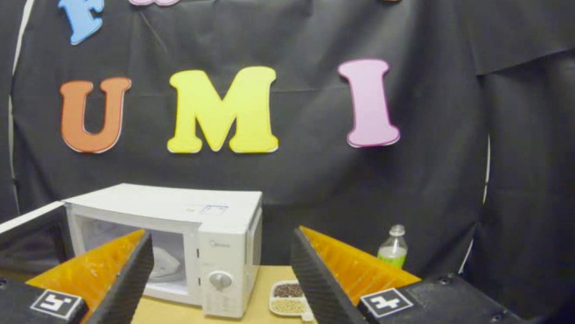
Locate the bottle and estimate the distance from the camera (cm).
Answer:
(393, 247), 52.9 cm

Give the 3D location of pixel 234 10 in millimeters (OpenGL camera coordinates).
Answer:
(-151, 563, -796)

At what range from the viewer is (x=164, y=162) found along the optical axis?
0.832m

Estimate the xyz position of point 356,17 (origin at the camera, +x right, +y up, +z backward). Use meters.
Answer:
(0.259, 0.512, -0.794)

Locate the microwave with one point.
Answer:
[173, 241]

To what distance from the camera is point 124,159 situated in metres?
0.817

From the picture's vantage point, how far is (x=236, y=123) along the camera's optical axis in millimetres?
833

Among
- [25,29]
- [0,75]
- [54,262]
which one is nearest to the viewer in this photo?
[54,262]

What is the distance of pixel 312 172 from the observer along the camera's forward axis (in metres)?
0.835

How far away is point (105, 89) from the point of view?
2.578ft

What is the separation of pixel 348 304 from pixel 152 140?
873 millimetres

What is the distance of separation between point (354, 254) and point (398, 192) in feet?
2.654

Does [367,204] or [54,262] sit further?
[367,204]

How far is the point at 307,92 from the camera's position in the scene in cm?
82.8

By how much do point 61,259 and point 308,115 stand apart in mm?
784

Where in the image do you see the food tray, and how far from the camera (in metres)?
(287, 299), 0.572 metres

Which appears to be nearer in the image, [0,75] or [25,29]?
[0,75]

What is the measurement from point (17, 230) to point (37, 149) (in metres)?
0.685

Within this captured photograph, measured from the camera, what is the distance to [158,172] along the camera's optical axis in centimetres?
83.3

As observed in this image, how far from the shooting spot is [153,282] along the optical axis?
1.775 feet

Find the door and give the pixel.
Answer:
(9,249)
